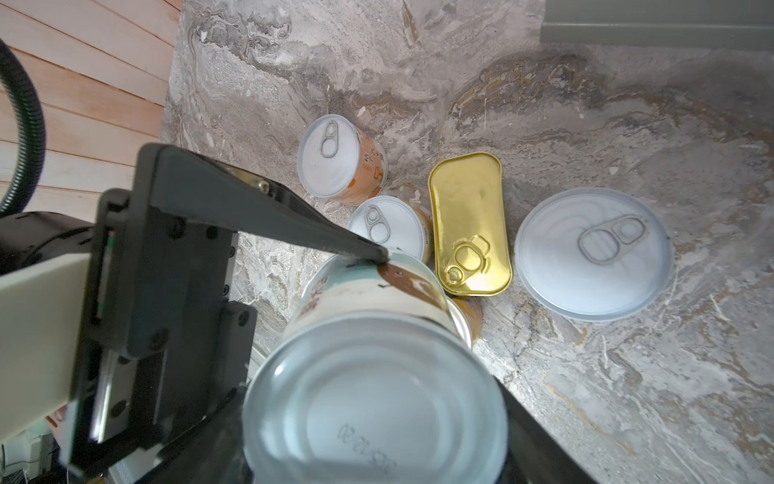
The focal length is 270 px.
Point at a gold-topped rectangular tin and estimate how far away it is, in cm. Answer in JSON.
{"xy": [466, 178], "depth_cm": 20.8}
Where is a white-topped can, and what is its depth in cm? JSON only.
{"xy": [342, 160], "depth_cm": 25.3}
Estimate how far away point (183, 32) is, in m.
0.515
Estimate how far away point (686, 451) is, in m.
0.183
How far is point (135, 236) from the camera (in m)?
0.089
